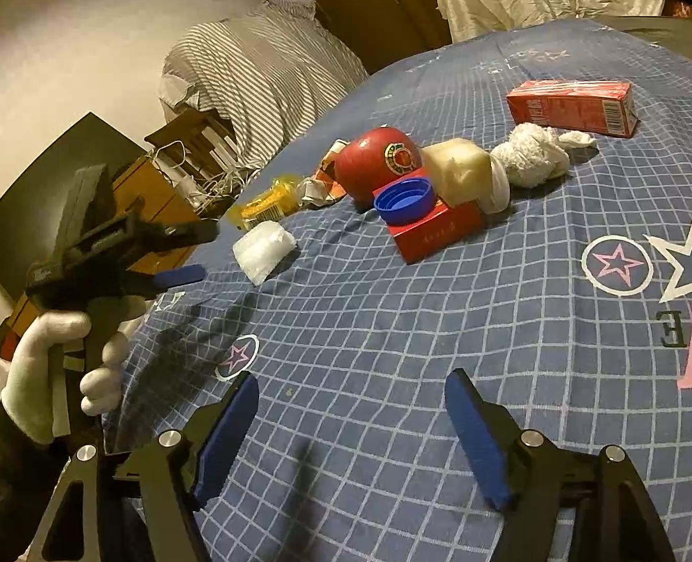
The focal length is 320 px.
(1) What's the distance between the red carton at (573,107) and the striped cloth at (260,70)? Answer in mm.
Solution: About 1498 millimetres
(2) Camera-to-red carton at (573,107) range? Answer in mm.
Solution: About 191 millimetres
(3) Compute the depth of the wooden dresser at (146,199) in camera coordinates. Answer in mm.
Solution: About 924 millimetres
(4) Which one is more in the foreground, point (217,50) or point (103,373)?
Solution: Point (103,373)
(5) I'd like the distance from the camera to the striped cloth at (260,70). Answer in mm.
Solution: About 1249 millimetres
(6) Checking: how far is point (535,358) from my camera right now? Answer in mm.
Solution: About 107 millimetres
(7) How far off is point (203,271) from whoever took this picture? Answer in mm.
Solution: About 314 millimetres
